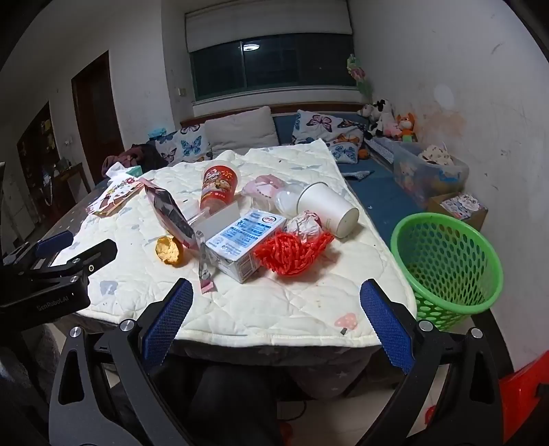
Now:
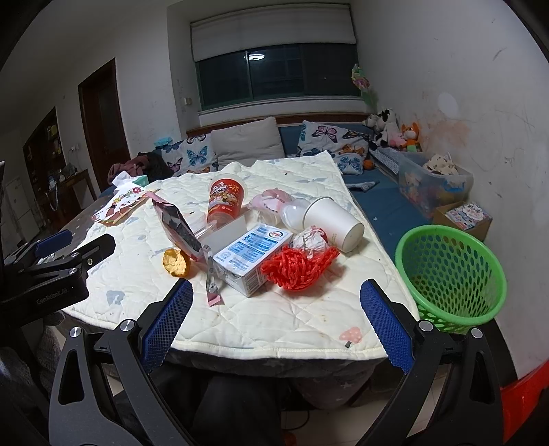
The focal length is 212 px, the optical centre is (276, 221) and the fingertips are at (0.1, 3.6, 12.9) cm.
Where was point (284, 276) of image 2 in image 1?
[278, 260]
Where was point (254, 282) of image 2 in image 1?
[247, 267]
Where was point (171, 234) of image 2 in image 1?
[164, 220]
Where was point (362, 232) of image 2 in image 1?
[357, 217]
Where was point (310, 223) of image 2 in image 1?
[304, 208]
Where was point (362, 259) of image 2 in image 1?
[357, 245]
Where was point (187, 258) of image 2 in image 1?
[180, 245]
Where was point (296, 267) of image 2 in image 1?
[289, 252]
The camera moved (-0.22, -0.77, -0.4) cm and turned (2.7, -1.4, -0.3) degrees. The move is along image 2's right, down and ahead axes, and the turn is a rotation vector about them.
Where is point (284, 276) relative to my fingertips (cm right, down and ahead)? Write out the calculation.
Match in image 1: (278, 260)
Lens distortion: small
Without the rotation = (278, 260) rotated by (-2.7, 1.4, 0.3) degrees = (283, 270)
Parallax in y = 270 - 276 = -6 px, too small to triangulate
Depth: about 24.1 cm
Right of the camera: about 1.0 cm
Down from the camera: about 6.4 cm
From the fingertips = (right, down, depth) - fingertips = (1.0, 6.4, 24.1) - (0.1, 3.6, 12.9) = (0.9, 2.8, 11.2) cm
Between the fingers? no
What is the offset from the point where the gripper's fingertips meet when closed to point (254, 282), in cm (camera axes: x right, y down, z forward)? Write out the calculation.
Match in image 1: (247, 267)
Lens distortion: small
Without the rotation = (247, 267) rotated by (-2.7, 1.4, 0.3) degrees = (252, 277)
Parallax in y = 277 - 282 = -5 px, too small to triangulate
Depth: about 26.0 cm
Right of the camera: about -2.7 cm
Down from the camera: about 7.7 cm
From the fingertips = (right, down, depth) - fingertips = (-2.7, 7.7, 26.0) - (0.1, 3.6, 12.9) = (-2.8, 4.1, 13.1) cm
Between the fingers? no
